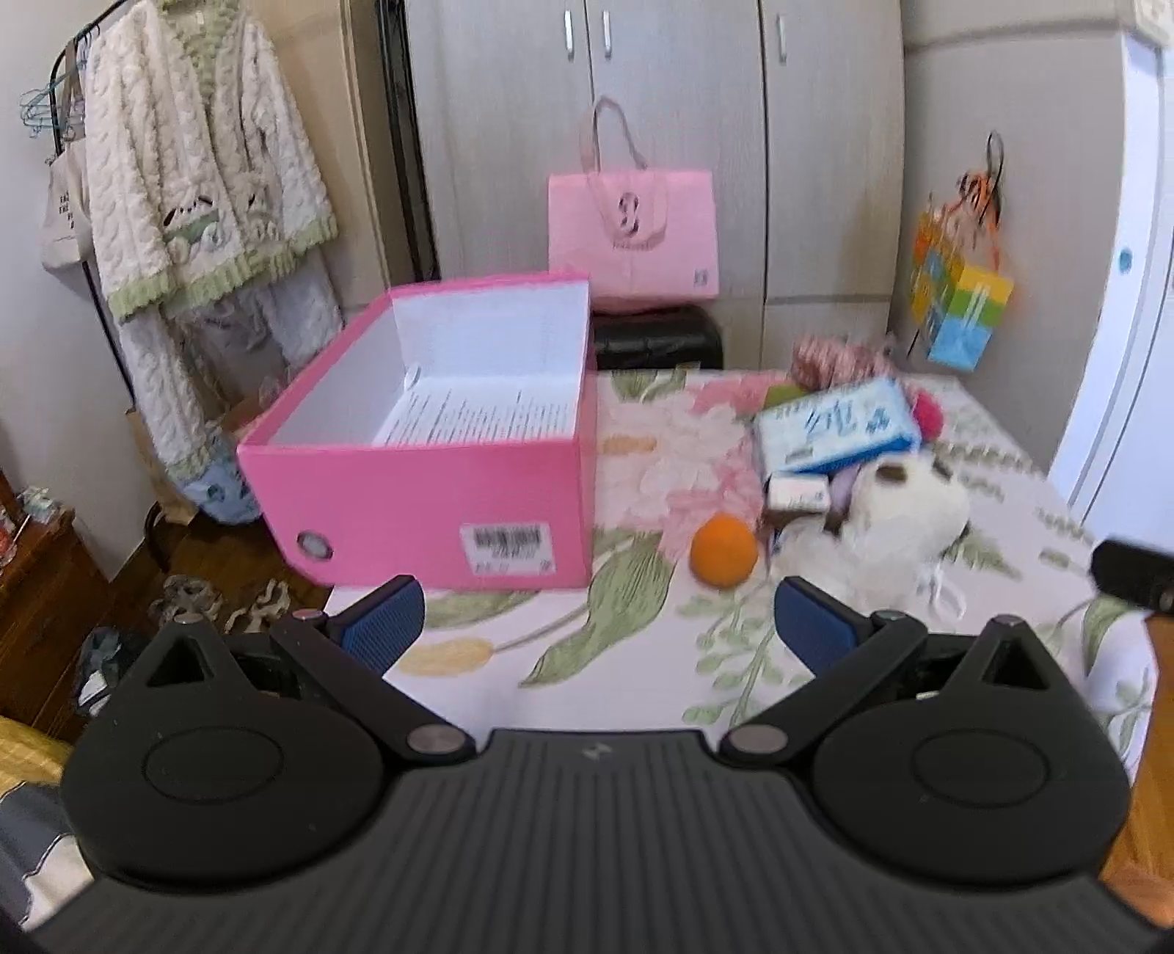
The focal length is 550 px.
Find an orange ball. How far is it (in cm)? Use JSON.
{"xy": [723, 551], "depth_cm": 30.2}
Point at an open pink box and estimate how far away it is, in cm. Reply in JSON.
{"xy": [439, 470], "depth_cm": 26.3}
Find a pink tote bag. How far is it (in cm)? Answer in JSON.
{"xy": [630, 235], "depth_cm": 93.5}
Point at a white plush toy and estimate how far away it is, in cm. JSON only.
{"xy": [902, 514], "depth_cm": 28.6}
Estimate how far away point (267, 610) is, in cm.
106.9
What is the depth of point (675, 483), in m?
0.401
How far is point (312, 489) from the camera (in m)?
0.274
